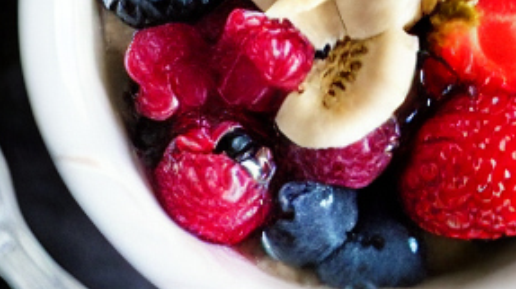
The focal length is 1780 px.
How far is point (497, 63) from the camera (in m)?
0.29
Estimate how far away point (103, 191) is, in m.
0.29
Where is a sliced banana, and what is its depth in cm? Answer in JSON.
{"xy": [351, 90], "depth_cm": 29.1}
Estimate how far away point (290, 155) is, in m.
0.30
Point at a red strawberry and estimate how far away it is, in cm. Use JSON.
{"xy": [500, 167], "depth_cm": 28.7}
